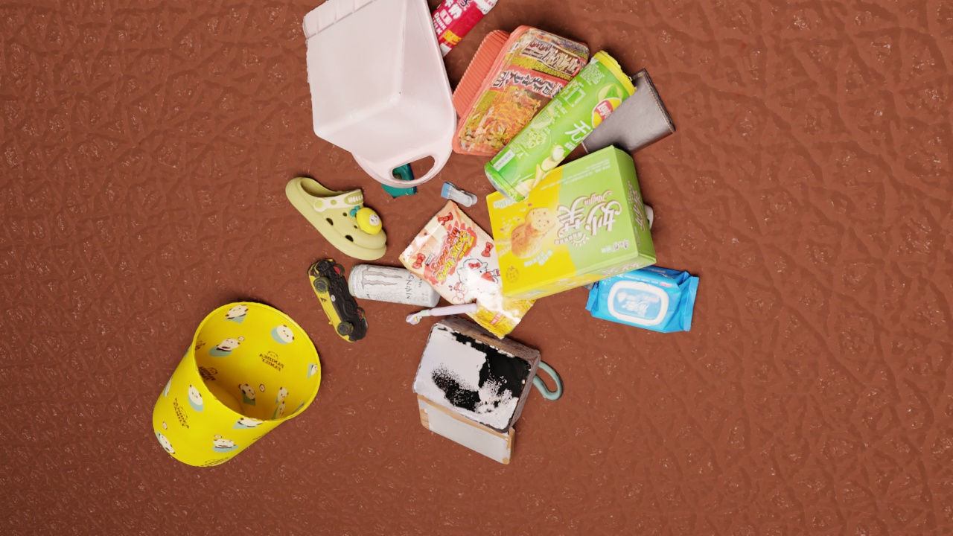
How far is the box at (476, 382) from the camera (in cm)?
113.2
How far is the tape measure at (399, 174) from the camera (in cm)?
106.9
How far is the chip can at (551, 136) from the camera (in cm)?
90.6
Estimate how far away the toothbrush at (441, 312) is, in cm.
109.2
